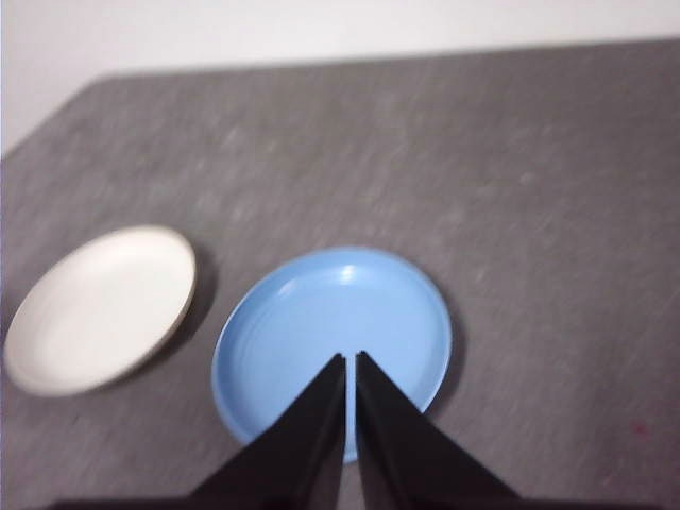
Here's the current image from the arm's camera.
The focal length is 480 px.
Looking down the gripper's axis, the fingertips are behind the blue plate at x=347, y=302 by 11.3 in.
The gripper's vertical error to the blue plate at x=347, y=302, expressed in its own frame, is 5.0 in down.
